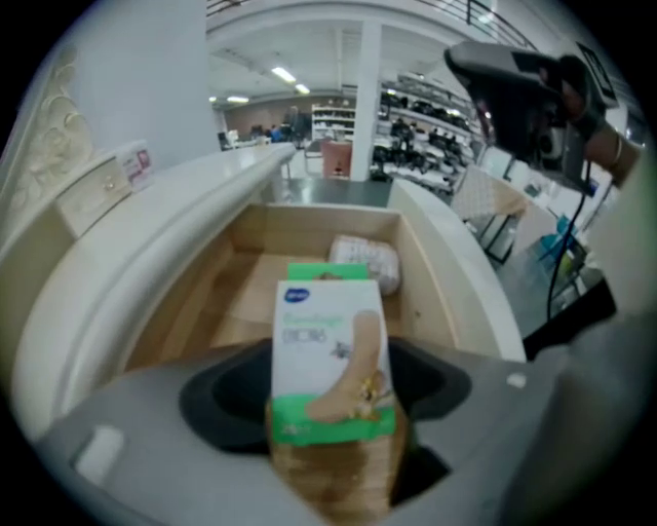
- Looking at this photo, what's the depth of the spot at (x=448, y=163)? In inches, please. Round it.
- Estimated at 69 inches.
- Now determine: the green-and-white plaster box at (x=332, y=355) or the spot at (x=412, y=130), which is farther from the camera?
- The more distant is the spot at (x=412, y=130).
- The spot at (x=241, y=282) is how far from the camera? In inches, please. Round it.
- 8 inches or so.
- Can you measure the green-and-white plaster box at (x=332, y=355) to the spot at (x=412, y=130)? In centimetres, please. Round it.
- 265 centimetres or so.
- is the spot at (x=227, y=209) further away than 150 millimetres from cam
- no
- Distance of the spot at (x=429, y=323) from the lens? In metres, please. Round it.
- It's about 0.11 metres away.
